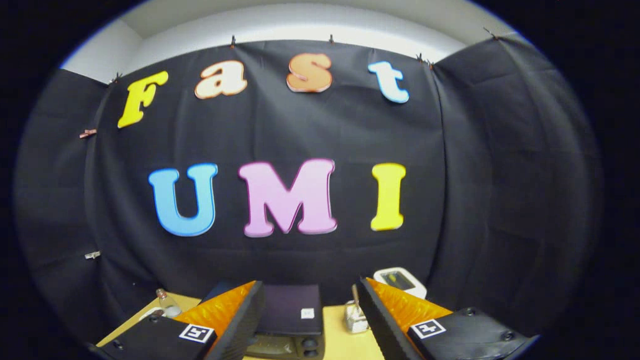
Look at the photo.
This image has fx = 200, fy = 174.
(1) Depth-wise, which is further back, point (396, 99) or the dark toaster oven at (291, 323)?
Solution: Point (396, 99), I'd say.
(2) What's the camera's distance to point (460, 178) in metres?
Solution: 0.797 meters or so.
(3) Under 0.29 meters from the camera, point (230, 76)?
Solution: no
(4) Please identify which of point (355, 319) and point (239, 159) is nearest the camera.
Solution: Point (355, 319) is nearer the lens.
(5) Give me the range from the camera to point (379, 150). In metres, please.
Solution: Maybe 0.795 meters.
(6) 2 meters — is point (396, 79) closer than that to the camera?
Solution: yes
